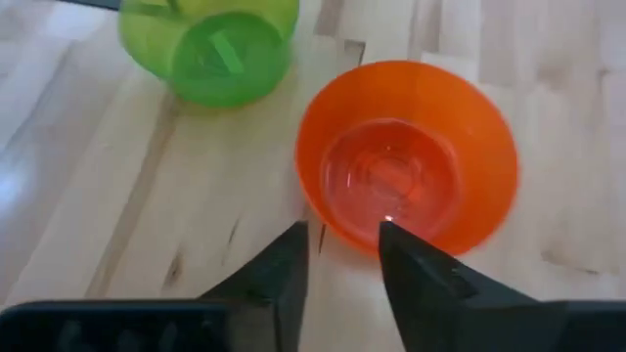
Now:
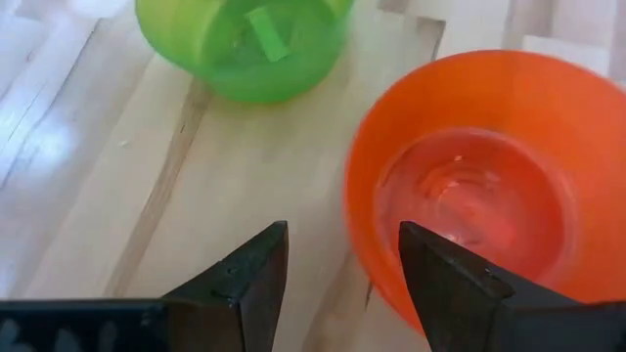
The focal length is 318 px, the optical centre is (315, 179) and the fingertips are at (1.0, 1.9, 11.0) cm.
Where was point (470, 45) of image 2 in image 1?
[385, 59]
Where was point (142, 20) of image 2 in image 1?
[123, 37]
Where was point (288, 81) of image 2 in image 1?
[247, 89]
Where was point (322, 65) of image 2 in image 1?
[272, 76]
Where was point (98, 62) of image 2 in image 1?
[73, 80]
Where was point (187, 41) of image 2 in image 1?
[160, 59]
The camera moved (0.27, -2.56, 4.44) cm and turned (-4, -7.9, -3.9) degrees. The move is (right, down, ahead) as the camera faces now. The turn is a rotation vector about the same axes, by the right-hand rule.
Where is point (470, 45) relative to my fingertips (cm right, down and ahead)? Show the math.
In image 1: (385, 59)
Lens distortion: small, but the parallax is too slight for a reliable depth
Depth ≈ 18.1 cm
Right of the camera = (x - centre x) × depth / focal length = (470 - 315) × 18.1 / 318 = 8.8 cm
Down from the camera = (y - centre y) × depth / focal length = (45 - 179) × 18.1 / 318 = -7.6 cm
From the fingertips = (right, down, depth) - fingertips = (8.8, -7.6, 18.1) - (1.0, 1.9, 11.0) = (7.8, -9.5, 7.1) cm
Between the fingers? no
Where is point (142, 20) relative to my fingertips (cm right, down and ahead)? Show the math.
In image 1: (123, 37)
Lens distortion: small
Without the rotation = (123, 37) rotated by (4, 7.9, 3.9) degrees = (183, 9)
Parallax in x = 183 - 142 = 41 px
Pixels from centre = 183 - 315 = -132 px
Depth = (focal length × move right - pixels from centre × move ahead) / parallax = (318 × 0.27 - (-132) × 4.44) / 41 = (85.86 - (-586.08)) / 41 = 671.94 / 41 = 16.4 cm
Right of the camera ≈ -9.1 cm
Down from the camera ≈ -8.3 cm
From the fingertips = (right, down, depth) - fingertips = (-9.1, -8.3, 16.4) - (1.0, 1.9, 11.0) = (-10.1, -10.2, 5.4) cm
Between the fingers? no
